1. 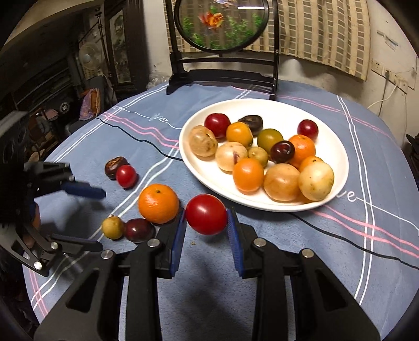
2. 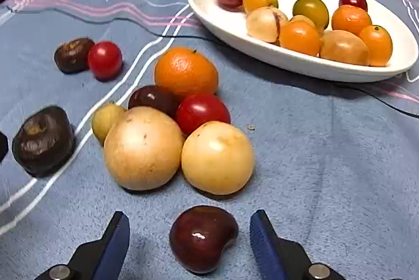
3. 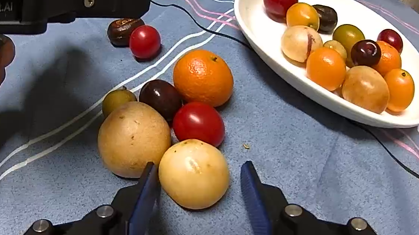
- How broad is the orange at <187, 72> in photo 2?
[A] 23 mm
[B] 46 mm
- [B]
